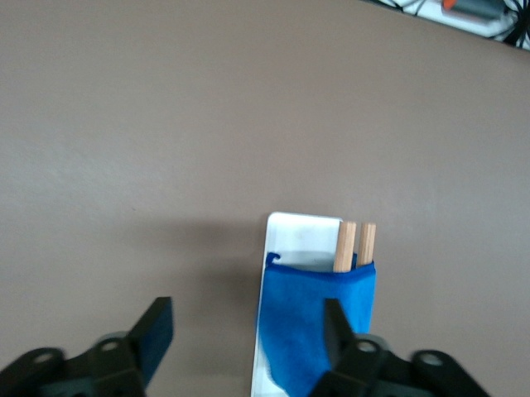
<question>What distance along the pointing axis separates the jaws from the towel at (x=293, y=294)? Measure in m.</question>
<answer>Around 0.163 m forward.</answer>
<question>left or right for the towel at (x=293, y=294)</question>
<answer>Pretty sure it's right.</answer>
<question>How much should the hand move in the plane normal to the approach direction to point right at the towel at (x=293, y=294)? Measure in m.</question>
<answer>Go 0.037 m right and 0.047 m down.</answer>
